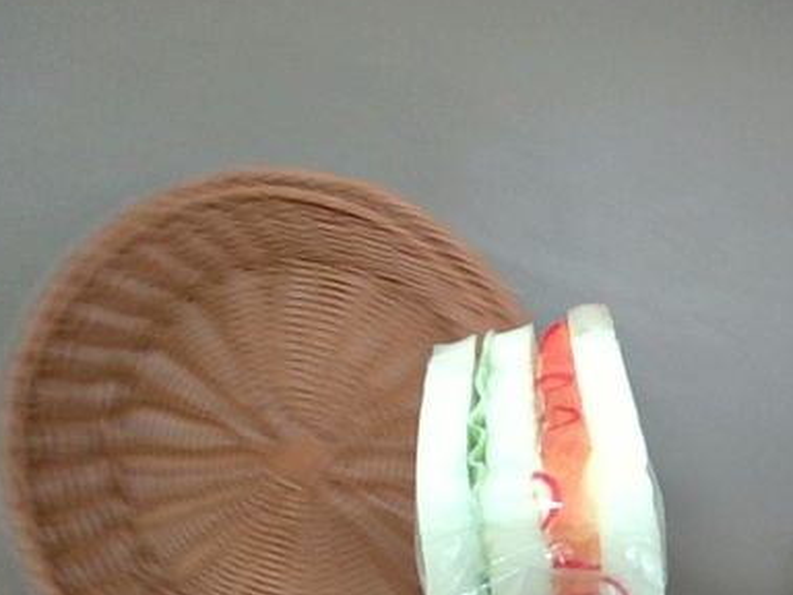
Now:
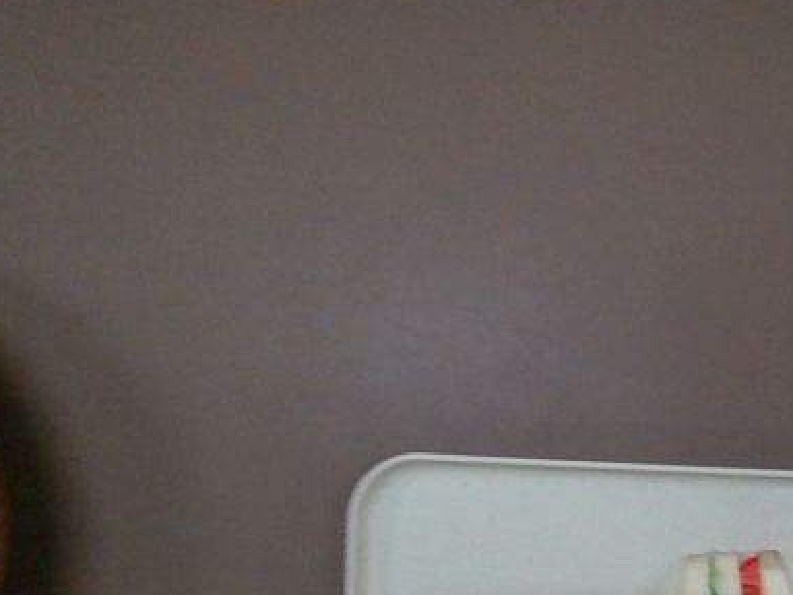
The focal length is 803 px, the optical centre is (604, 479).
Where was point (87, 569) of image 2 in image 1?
hidden
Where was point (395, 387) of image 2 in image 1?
out of view
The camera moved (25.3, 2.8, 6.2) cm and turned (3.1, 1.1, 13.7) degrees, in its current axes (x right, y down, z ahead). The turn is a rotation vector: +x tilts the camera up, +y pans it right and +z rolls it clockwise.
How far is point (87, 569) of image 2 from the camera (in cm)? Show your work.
Same point in image 1: hidden, so can't triangulate
Estimated depth: about 39.6 cm
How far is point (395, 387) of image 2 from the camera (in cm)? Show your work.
Same point in image 1: out of view, so can't triangulate
Estimated depth: about 39.9 cm
